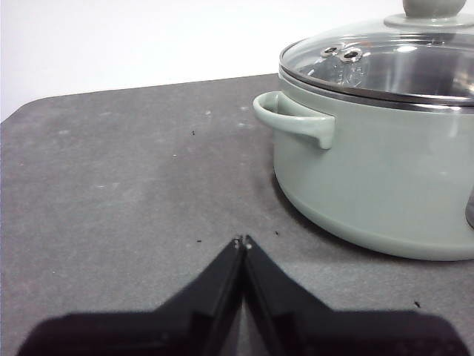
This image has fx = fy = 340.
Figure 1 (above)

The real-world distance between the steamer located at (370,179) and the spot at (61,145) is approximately 45.2cm.
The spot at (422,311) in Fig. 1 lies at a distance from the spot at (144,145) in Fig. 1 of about 39.2cm.
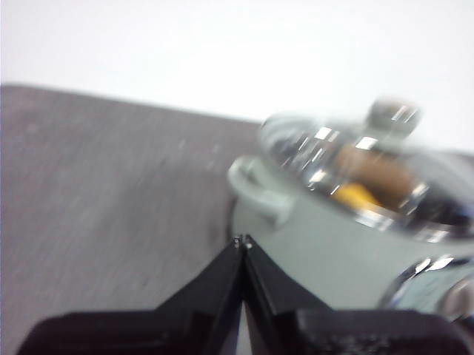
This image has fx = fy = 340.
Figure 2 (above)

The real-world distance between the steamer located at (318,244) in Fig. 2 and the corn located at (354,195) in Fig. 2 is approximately 15.0cm.
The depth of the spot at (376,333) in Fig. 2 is 5.3cm.
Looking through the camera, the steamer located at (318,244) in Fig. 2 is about 26.6cm away.
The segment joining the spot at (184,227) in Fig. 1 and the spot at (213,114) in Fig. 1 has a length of 29.6cm.
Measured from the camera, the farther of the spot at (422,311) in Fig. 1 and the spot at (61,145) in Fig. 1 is the spot at (61,145) in Fig. 1.
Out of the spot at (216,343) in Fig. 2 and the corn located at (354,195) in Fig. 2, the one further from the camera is the corn located at (354,195) in Fig. 2.
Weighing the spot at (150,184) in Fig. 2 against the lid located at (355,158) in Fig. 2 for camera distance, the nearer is the lid located at (355,158) in Fig. 2.
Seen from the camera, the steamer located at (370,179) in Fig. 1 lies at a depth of 23.3cm.
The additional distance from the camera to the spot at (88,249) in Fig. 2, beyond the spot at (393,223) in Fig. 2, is 10.2cm.
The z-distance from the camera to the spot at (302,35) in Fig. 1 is 75.0cm.
